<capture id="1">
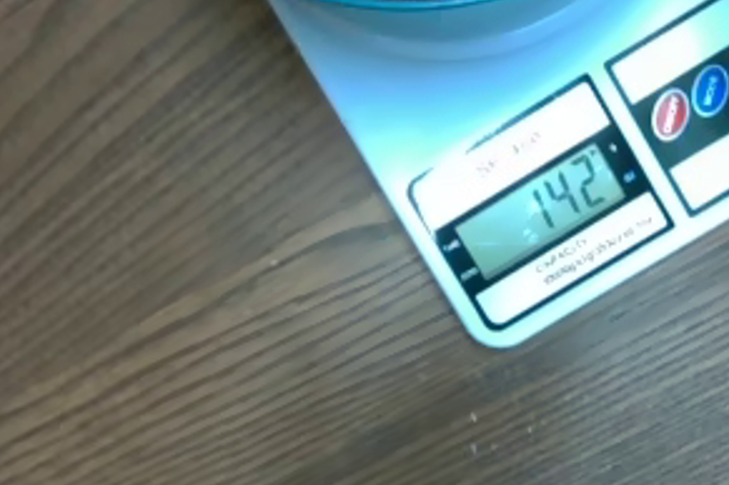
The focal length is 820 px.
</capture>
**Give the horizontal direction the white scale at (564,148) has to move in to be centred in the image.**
left

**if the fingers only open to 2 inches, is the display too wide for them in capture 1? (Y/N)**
N

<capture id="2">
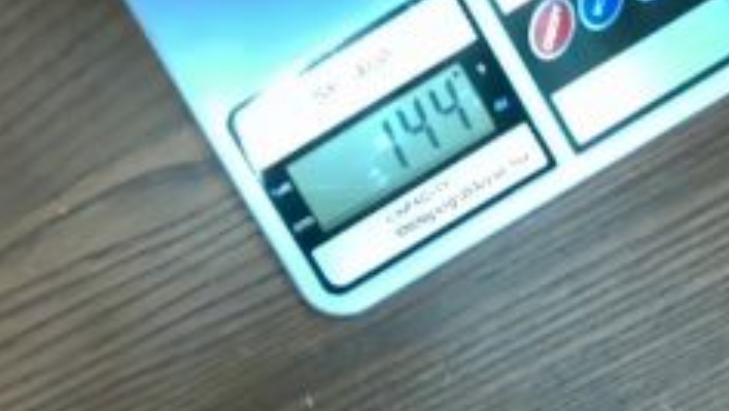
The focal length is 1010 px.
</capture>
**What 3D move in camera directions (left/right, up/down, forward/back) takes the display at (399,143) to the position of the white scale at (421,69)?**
0.2 inches to the right, then 0.7 inches up, then 0.1 inches back

